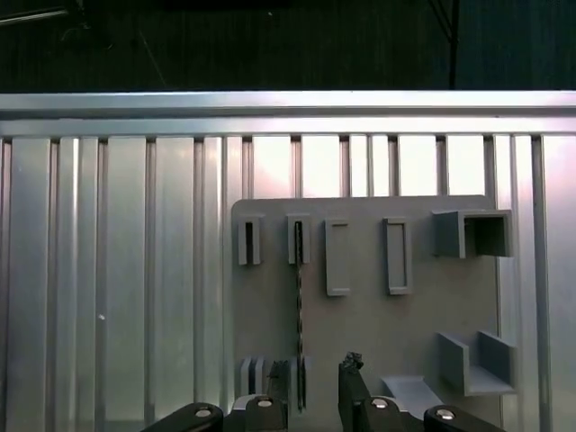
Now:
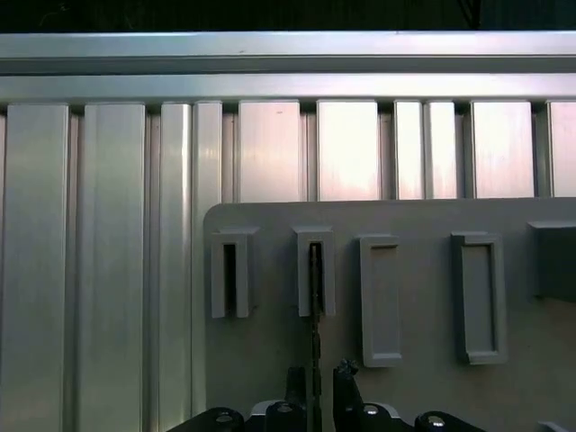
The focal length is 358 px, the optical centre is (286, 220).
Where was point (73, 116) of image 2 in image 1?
[148, 144]
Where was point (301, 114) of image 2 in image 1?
[292, 143]
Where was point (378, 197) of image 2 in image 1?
[339, 195]
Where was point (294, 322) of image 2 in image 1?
[287, 271]
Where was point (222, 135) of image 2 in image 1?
[242, 156]
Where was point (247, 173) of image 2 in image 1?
[258, 180]
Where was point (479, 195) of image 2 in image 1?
[402, 193]
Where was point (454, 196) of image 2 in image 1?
[387, 194]
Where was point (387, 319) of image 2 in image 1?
[342, 267]
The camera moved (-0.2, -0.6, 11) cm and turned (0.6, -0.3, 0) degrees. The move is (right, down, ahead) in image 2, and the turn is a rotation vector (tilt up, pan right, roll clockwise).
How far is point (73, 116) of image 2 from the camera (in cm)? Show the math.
Same point in image 1: (148, 144)
Lens distortion: small
Corrected for the turn = (148, 144) rotated by (-0.6, 0.3, 0) degrees = (150, 148)
Parallax in x = 150 - 73 = 77 px
Pixels from centre = 150 - 286 = -136 px
Depth = (focal length × move right - pixels from centre × move ahead) / parallax = (358 × (-0.2) - (-136) × 11) / 77 = (-71.6 - (-1496)) / 77 = 1424.4 / 77 = 18.5 cm
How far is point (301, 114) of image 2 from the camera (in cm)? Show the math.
Same point in image 1: (292, 143)
Lens distortion: small
Corrected for the turn = (292, 143) rotated by (-0.6, 0.3, 0) degrees = (294, 147)
Parallax in y = 147 - 114 = 33 px
Pixels from centre = 147 - 220 = -73 px
Depth = (focal length × move down - pixels from centre × move ahead) / parallax = (358 × (-0.6) - (-73) × 11) / 33 = (-214.8 - (-803)) / 33 = 588.2 / 33 = 17.8 cm
